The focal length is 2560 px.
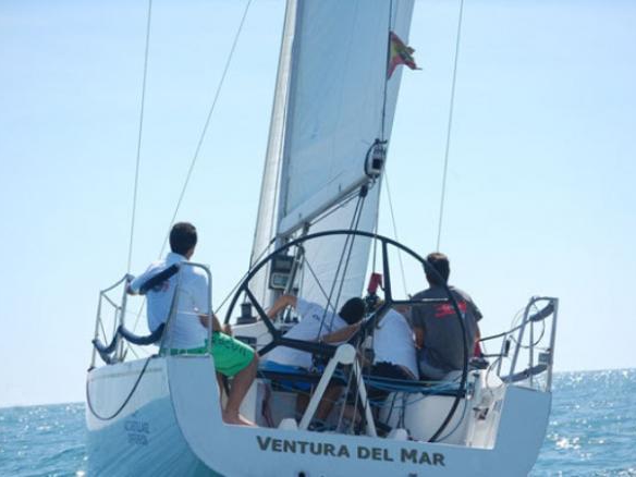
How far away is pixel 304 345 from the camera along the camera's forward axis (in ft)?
46.5

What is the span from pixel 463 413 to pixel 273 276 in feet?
14.8

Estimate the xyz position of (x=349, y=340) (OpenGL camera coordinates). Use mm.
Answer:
(176, -578, -14515)

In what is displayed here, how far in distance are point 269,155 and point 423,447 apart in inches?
517

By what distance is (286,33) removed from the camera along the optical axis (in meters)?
26.9

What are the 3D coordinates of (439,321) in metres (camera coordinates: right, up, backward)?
(0.73, -0.50, -15.34)

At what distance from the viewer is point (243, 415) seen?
1516 centimetres

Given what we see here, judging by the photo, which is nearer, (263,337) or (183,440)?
(183,440)

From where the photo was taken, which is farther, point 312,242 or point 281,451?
point 312,242

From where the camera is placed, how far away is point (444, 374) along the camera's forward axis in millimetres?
15523

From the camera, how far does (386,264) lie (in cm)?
1430

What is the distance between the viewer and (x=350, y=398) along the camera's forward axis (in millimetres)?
14914

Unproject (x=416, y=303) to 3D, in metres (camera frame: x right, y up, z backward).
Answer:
(0.56, -0.37, -14.60)

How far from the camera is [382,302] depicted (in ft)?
48.0

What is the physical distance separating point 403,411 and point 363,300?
2.36 ft

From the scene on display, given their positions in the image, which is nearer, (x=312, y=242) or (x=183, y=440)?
(x=183, y=440)

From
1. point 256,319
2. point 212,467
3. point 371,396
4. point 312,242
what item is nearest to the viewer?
point 212,467

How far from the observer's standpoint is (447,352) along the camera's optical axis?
15.4 m

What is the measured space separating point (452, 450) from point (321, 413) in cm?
216

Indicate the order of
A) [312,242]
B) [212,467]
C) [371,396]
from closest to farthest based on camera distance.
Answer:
1. [212,467]
2. [371,396]
3. [312,242]

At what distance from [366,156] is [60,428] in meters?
60.2

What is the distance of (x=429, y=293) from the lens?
597 inches

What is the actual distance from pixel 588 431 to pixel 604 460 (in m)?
10.8
